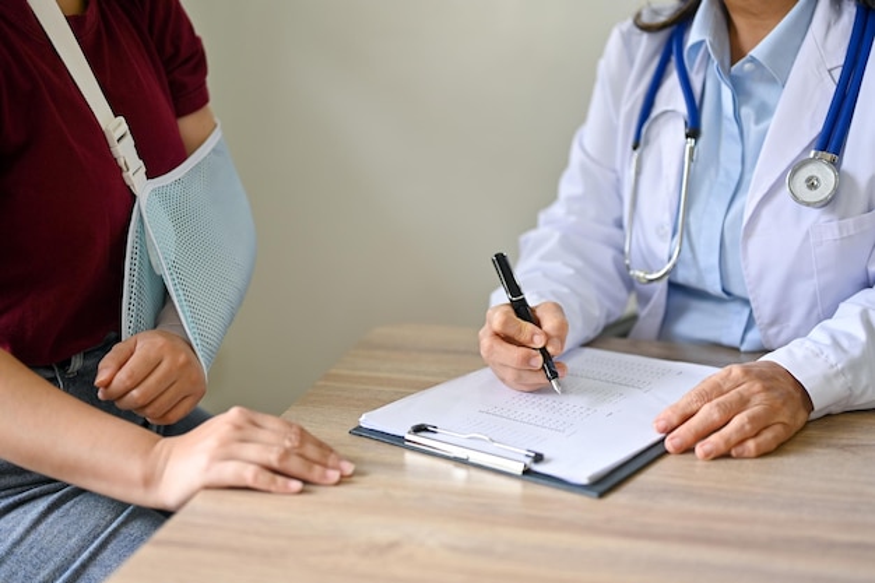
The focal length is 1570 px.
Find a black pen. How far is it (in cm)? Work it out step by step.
Position in the image: (523, 312)
Edge pixels: (495, 253), (561, 393)
Apparent span = √((561 − 495)² + (393 − 253)²) = 155 px
Real span ≈ 13.3 cm
Distance from the camera = focal length × real span ÷ apparent span = 1570 × 13.3 ÷ 155 = 134.7 cm
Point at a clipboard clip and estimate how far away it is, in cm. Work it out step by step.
Position in the image: (471, 453)
Edge pixels: (404, 435), (543, 459)
Apparent span = √((543 − 404)² + (459 − 435)²) = 141 px
Real span ≈ 10.6 cm
Distance from the camera = focal length × real span ÷ apparent span = 1570 × 10.6 ÷ 141 = 118.0 cm
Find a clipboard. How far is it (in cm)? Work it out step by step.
Position in the image: (544, 421)
Edge pixels: (351, 432), (714, 371)
Apparent span = √((714 − 351)² + (432 − 371)²) = 368 px
Real span ≈ 29.4 cm
Distance from the camera = focal length × real span ÷ apparent span = 1570 × 29.4 ÷ 368 = 125.4 cm
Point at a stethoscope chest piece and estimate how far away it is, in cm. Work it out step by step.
Position in the image: (814, 179)
Edge pixels: (798, 202), (832, 154)
Apparent span = √((832 − 798)² + (202 − 154)²) = 59 px
Real span ≈ 5.1 cm
Distance from the camera = focal length × real span ÷ apparent span = 1570 × 5.1 ÷ 59 = 135.7 cm
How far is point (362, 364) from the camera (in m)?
1.427
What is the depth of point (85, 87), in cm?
126.7
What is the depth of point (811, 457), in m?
1.207
